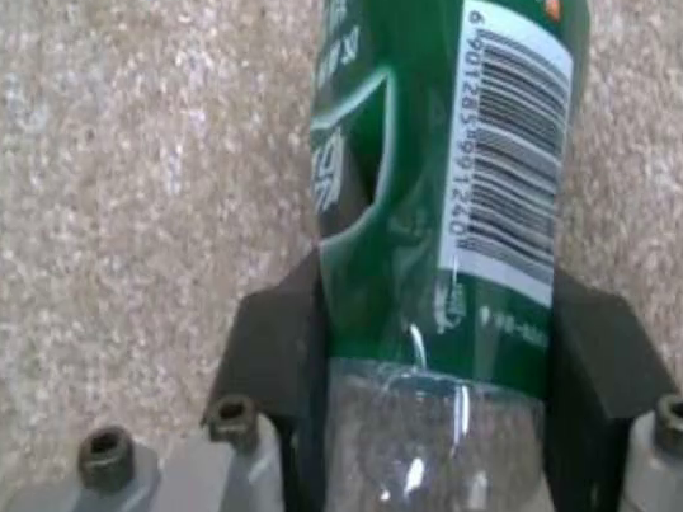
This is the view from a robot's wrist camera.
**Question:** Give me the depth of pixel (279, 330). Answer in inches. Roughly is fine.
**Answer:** The depth is 4 in.

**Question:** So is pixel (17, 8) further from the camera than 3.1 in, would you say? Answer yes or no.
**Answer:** yes

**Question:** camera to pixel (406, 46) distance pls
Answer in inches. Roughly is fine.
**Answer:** Approximately 4 in.

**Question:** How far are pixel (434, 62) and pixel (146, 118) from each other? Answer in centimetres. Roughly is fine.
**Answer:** 12 cm

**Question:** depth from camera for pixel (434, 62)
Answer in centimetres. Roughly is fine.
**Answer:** I'd estimate 10 cm.

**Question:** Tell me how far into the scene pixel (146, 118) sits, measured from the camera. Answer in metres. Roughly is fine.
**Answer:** I'd say 0.20 m.

